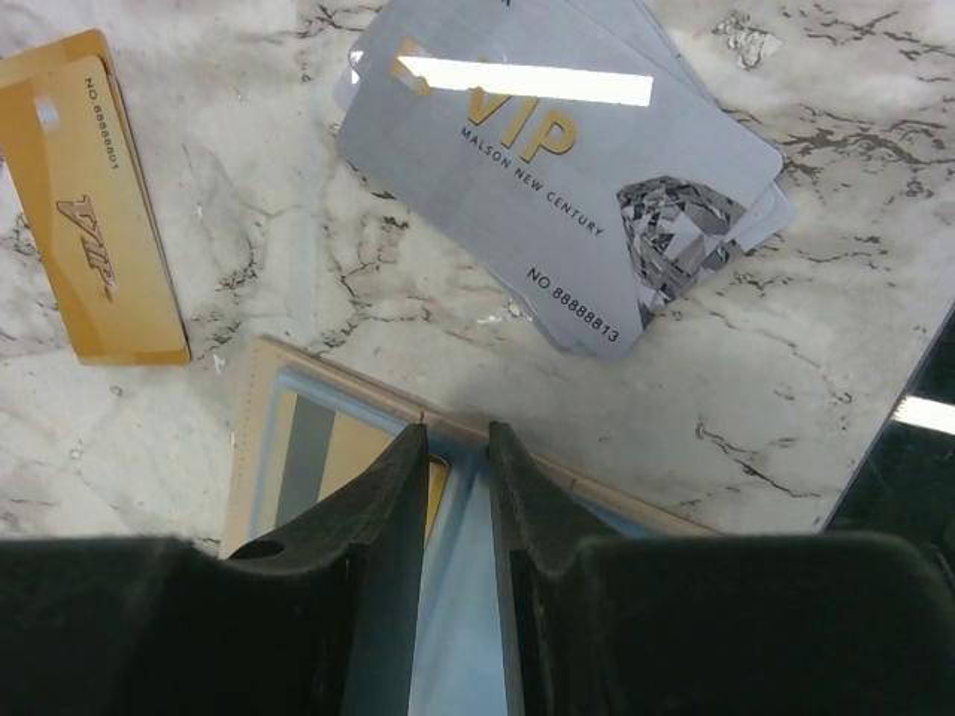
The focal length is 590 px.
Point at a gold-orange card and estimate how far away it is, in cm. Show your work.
Location: (67, 152)
Edges: (40, 71), (137, 362)
Size in the image = sqrt((137 - 40)^2 + (362 - 71)^2) = 307 px
Real size: about 9.0 cm
Distance = focal length * real size / size in the image = 590 * 9.0 / 307 = 17.3 cm
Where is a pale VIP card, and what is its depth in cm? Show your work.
Location: (420, 133)
Edges: (462, 243), (619, 42)
Size in the image = sqrt((619 - 462)^2 + (243 - 42)^2) = 255 px
Real size: about 5.4 cm
Distance = focal length * real size / size in the image = 590 * 5.4 / 255 = 12.5 cm
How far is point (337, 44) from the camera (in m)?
0.137
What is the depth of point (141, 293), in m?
0.183
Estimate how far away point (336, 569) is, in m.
0.063
